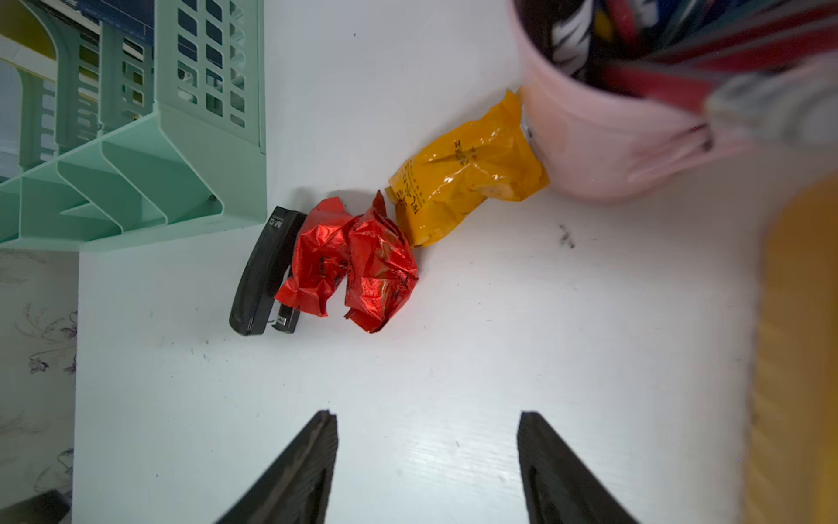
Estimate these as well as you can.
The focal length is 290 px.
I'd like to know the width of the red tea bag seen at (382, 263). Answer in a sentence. A grasp on the red tea bag seen at (382, 263) requires a jaw opening of about 4.6 cm.
